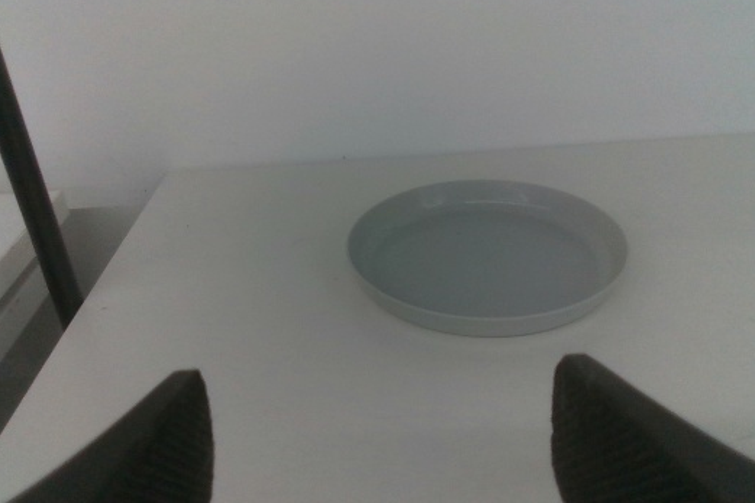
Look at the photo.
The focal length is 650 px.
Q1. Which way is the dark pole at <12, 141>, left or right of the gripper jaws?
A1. Left, as far as I can tell.

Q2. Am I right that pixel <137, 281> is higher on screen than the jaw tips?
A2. Yes.

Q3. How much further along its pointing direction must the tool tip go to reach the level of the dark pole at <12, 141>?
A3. 11.5 inches.

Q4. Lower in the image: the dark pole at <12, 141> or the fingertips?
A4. In the image, the fingertips appear lower than the dark pole at <12, 141>.

